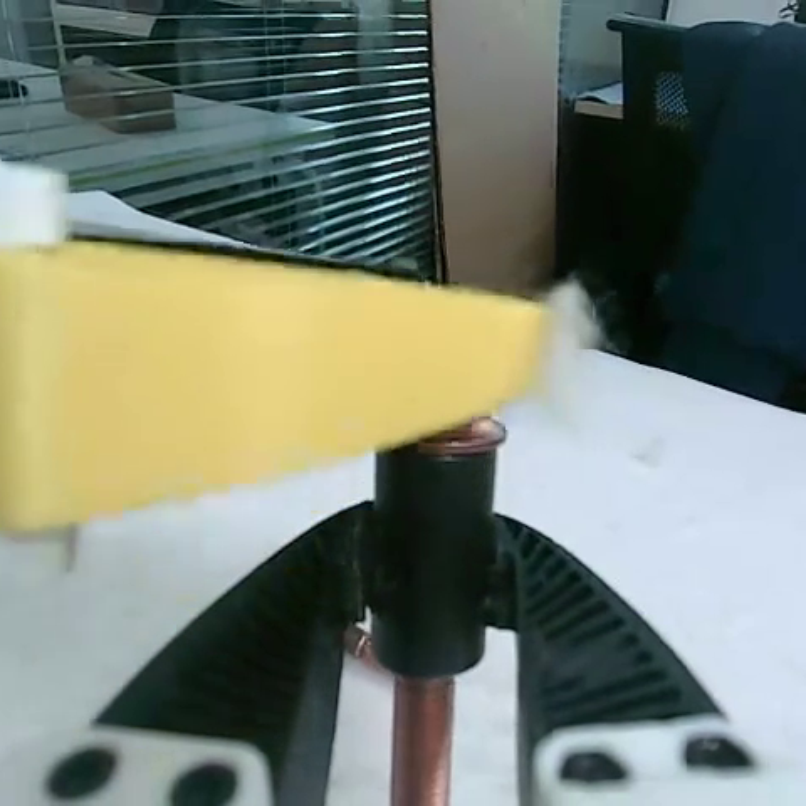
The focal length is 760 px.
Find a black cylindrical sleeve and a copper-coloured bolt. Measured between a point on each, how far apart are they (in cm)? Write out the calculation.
Black cylindrical sleeve: pixel (432, 506), depth ≈ 11.8 cm
Copper-coloured bolt: pixel (423, 739), depth ≈ 12.8 cm
Difference in the image plane ≈ 4.0 cm
Depth difference = 12.8 - 11.8 = 1.0 cm
Total distance = sqrt(difference in the image plane^2 + depth difference^2) = sqrt(4.0^2 + 1.0^2) = 4.1 cm
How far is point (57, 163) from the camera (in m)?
0.791
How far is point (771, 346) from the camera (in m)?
0.460
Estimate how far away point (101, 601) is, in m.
0.267
